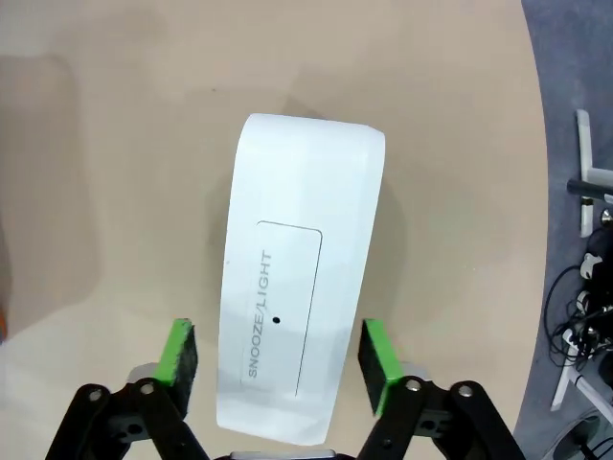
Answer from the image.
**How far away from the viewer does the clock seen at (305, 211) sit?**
107 millimetres

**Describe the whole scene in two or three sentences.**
A white, elongated alarm clock lies on a beige table with a curved edge, and black gripper fingers with green tips reach in from the bottom. Beyond the table on the right is a grey floor with dark cables and some white, leg-like parts. Soft shadows fall across the tabletop, and a bit of something orange shows at the left edge.

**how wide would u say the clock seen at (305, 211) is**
46 millimetres

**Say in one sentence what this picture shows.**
A robot gripper with two open fingers is positioned over a white device labelled SNOOZE/LIGHT on a beige tabletop.

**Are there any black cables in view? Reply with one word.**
Yes

